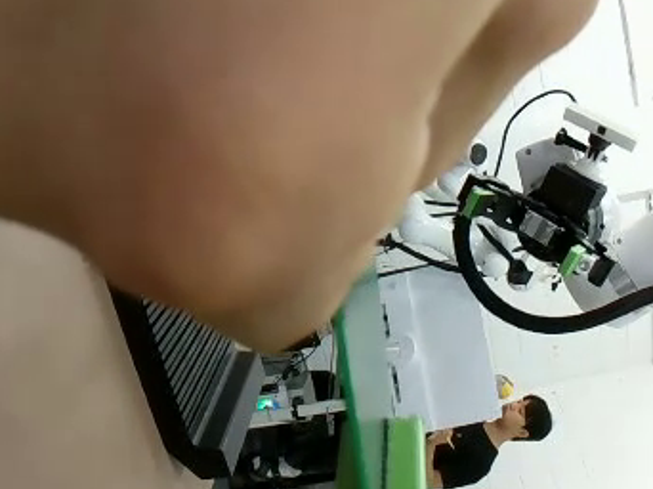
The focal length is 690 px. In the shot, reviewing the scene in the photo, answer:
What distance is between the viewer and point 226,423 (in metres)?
0.585

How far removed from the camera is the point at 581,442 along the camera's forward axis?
14.393ft

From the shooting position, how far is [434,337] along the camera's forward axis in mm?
2686

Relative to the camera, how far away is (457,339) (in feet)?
8.745

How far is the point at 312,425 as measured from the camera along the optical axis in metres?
3.058

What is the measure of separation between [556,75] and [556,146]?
12.698 feet

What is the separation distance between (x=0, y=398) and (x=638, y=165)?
4.654 metres

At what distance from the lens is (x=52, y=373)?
40.1cm

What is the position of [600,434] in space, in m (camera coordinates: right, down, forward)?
(1.891, 1.294, 4.387)

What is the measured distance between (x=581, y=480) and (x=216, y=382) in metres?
4.103

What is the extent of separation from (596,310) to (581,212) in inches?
4.68

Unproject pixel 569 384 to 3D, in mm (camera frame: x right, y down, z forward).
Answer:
(1843, 1049, 4940)

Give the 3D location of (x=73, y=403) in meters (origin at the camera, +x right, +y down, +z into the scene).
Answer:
(-0.163, 0.102, 0.418)

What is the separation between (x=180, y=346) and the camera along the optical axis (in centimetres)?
56.7

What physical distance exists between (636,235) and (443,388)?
197.7 cm

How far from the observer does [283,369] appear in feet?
9.164

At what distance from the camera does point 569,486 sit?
4.064m
